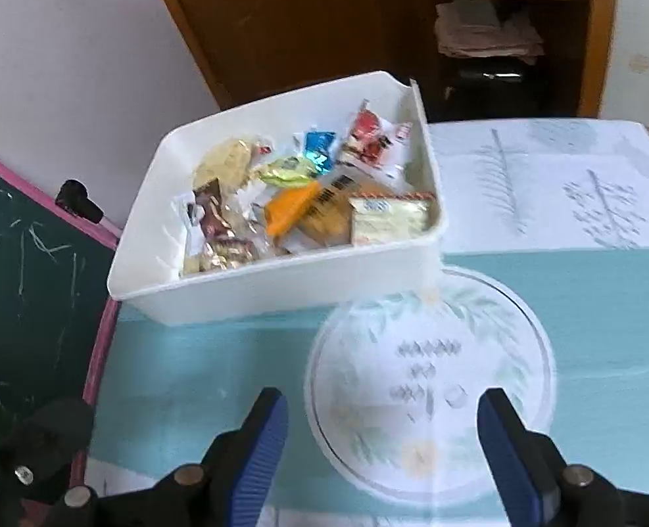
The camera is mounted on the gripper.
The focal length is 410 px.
(1) From where this photo was taken, how far away is the point at (286, 391)?
1. 126.5 centimetres
2. 64.6 centimetres
3. 33.0 centimetres
Solution: 3
(2) In three-dimensional space, how far apart are the point at (286, 391) and the point at (248, 64)?
1. 146.3 centimetres
2. 48.1 centimetres
3. 83.9 centimetres
Solution: 1
(3) distance from camera to the point at (316, 230)?
1. 34.9 centimetres
2. 18.8 centimetres
3. 5.4 centimetres
4. 10.1 centimetres
Solution: 1
(4) So is the point at (248, 64) further from the camera than 60 centimetres, would you say?
1. Yes
2. No
Solution: 1
(5) Camera-to-point at (365, 27) range?
1. 126.4 centimetres
2. 61.6 centimetres
Solution: 1
(6) How far is the point at (123, 340) from where the picture was taken?
1. 20.4 centimetres
2. 9.8 centimetres
3. 42.4 centimetres
Solution: 3
(7) Tell me how far it is between the point at (471, 12) and the point at (553, 319).
1. 64.1 centimetres
2. 109.7 centimetres
3. 187.8 centimetres
4. 321.4 centimetres
Solution: 2
(8) Any idea how far the point at (316, 230) is from the point at (123, 340)?
1. 55.4 centimetres
2. 26.8 centimetres
3. 114.5 centimetres
Solution: 2
